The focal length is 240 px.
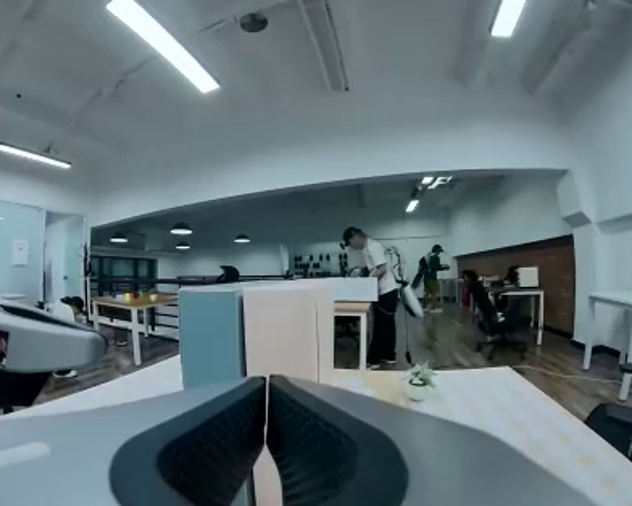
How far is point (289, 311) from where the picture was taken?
198 mm

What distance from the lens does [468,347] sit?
2963 mm

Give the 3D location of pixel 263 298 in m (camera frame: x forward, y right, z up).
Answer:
(0.195, -0.042, -0.038)

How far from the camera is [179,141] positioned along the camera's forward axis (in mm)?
3283

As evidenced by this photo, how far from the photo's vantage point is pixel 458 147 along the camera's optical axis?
8.153 feet

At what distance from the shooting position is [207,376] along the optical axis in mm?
190

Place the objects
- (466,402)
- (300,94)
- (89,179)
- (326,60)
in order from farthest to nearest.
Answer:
(89,179)
(300,94)
(326,60)
(466,402)

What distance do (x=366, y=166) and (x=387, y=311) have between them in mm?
1631

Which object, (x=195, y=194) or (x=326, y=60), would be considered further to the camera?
(x=195, y=194)

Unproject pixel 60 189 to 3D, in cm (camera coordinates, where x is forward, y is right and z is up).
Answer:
(304.7, -479.8, 129.1)

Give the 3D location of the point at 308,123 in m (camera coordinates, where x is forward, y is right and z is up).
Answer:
(2.871, -0.049, 1.623)

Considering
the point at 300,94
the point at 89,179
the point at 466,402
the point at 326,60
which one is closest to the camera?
the point at 466,402

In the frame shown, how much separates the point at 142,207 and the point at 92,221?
174.1 centimetres

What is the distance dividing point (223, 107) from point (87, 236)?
3.787 meters

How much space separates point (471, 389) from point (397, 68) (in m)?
3.232

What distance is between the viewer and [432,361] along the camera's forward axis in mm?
2628

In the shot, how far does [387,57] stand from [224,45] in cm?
179.6

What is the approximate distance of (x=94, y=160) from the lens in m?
3.621

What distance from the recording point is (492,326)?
2.526 metres

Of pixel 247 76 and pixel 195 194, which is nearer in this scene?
pixel 247 76

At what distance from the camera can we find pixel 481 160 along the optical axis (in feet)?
7.940

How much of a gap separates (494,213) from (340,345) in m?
3.904
